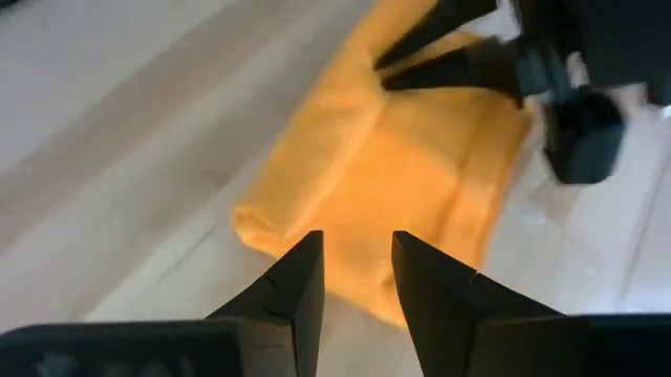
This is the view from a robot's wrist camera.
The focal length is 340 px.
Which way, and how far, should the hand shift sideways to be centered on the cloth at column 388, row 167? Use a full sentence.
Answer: The TCP must translate sideways to align with the cloth at column 388, row 167, by 21 millimetres right.
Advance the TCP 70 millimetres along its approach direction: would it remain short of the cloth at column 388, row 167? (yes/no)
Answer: Yes.
